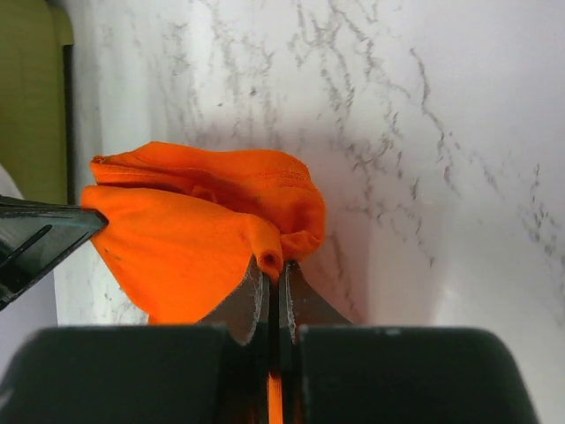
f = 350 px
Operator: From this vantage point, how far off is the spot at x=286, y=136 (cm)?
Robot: ~21.3 cm
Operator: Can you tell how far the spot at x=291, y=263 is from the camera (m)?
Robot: ~0.129 m
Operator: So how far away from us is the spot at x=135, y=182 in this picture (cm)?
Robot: ~23.1 cm
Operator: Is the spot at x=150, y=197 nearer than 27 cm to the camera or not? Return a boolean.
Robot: true
